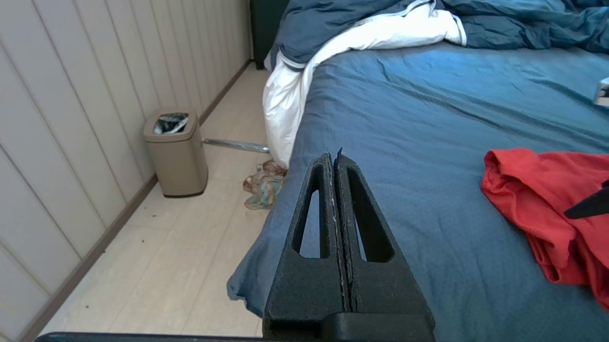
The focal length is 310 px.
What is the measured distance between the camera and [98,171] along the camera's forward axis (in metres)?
1.109

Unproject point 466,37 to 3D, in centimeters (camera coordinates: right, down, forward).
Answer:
(53.8, -45.6, 101.3)

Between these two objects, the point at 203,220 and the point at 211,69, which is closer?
the point at 203,220

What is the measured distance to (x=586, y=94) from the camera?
754 mm

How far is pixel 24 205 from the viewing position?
884mm

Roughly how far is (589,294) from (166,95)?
1512 mm

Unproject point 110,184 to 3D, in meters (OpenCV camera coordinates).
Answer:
(-0.728, 0.032, 1.173)

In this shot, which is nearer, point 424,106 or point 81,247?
point 424,106

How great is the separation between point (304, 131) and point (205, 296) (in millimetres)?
731

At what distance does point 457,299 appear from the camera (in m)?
0.387

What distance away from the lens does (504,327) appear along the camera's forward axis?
37.2 centimetres

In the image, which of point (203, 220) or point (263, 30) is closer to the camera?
point (203, 220)

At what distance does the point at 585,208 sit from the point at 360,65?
633 mm

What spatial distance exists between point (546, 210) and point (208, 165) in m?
1.359

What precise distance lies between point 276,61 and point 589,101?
2.873ft

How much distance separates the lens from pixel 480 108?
2.198 ft

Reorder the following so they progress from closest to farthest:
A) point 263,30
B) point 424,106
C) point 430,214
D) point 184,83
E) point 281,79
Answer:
point 430,214 → point 424,106 → point 281,79 → point 184,83 → point 263,30

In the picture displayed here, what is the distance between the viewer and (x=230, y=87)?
6.795ft

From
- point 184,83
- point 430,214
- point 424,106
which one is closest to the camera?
point 430,214

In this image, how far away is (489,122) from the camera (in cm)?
62.5

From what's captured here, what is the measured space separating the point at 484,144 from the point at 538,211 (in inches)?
7.91

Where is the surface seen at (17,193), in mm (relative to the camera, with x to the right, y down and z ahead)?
(-789, 47, 860)

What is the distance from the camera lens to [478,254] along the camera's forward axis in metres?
0.399
